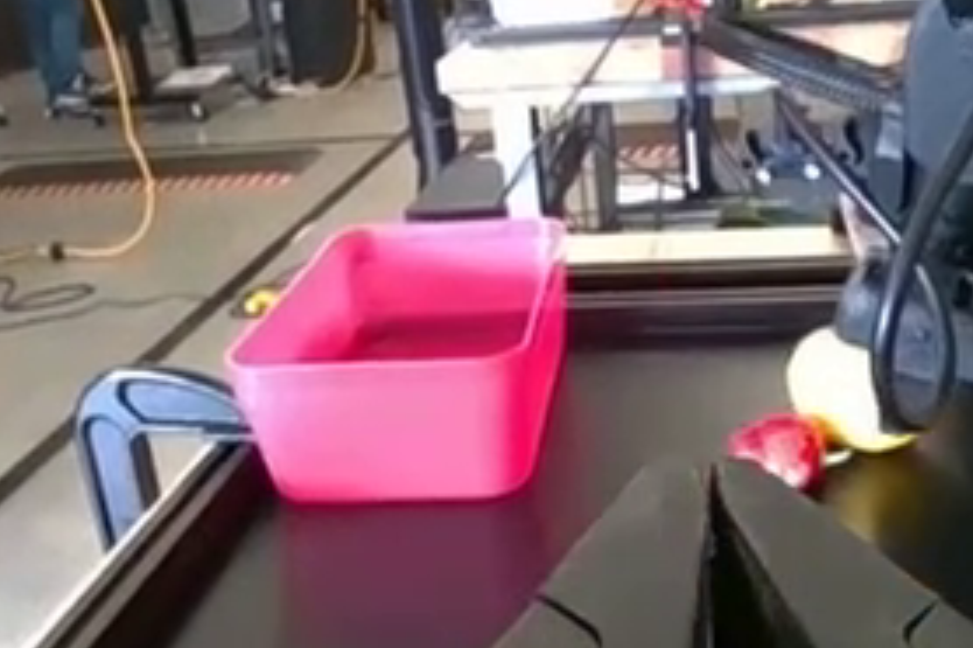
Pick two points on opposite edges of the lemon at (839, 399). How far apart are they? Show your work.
True size ≈ 5.8 cm
Edge pixels: (803, 337), (872, 455)
Apparent size = √((872 − 803)² + (455 − 337)²) = 137 px
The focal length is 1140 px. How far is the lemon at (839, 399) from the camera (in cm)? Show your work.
Depth = focal length × true size ÷ apparent size = 1140 × 5.8 ÷ 137 = 48.3 cm
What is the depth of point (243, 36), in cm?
536.4
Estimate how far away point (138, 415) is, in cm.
51.6
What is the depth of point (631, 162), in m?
2.727
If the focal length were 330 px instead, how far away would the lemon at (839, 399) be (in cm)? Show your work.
Depth = focal length × true size ÷ apparent size = 330 × 5.8 ÷ 137 = 14.0 cm
